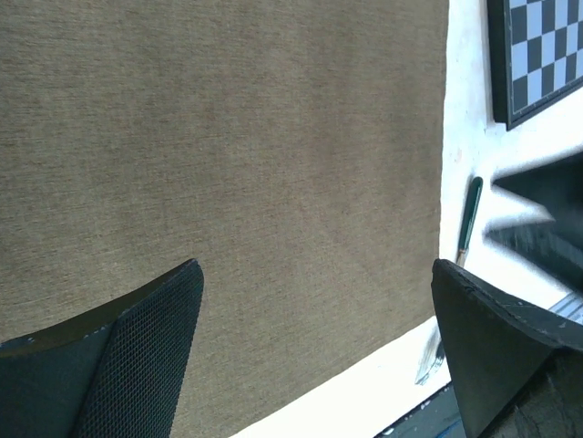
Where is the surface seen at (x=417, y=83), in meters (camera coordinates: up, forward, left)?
(0.122, 0.347, -0.114)

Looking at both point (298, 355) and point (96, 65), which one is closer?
point (96, 65)

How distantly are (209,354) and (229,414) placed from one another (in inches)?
2.10

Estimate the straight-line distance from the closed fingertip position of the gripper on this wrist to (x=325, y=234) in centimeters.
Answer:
16.3

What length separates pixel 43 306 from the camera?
0.672 ft

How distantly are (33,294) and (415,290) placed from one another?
322 mm

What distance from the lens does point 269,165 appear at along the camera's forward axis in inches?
10.67

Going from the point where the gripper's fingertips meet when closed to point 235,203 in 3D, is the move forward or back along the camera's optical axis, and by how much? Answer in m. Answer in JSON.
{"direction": "forward", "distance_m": 0.112}

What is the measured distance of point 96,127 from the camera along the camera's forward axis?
0.681 ft

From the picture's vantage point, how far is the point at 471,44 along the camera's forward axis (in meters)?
0.38

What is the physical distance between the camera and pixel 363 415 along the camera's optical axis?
15.00 inches

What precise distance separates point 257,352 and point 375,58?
0.808 ft

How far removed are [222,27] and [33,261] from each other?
164 millimetres

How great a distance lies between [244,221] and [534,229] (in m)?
0.19

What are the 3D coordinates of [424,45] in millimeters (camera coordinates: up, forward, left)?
(155, 343, -119)

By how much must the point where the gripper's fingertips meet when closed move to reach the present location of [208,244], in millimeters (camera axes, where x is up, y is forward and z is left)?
(3, 106, 63)

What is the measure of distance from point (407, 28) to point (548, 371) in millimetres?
325

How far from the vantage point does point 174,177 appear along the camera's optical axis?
23.5cm

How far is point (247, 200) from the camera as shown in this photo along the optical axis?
0.27 metres

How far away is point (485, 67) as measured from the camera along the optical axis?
405 mm

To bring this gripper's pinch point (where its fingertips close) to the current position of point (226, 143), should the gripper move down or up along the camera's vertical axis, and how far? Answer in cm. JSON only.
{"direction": "up", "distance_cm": 6.6}

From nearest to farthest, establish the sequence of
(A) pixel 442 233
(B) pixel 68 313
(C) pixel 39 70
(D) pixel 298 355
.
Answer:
(C) pixel 39 70, (B) pixel 68 313, (D) pixel 298 355, (A) pixel 442 233

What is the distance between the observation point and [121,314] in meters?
0.10

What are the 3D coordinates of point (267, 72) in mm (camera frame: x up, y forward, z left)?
(96, 258, 15)

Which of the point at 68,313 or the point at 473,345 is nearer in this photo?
the point at 473,345

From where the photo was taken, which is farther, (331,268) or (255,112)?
(331,268)

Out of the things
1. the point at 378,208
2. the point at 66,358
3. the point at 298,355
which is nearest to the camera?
the point at 66,358
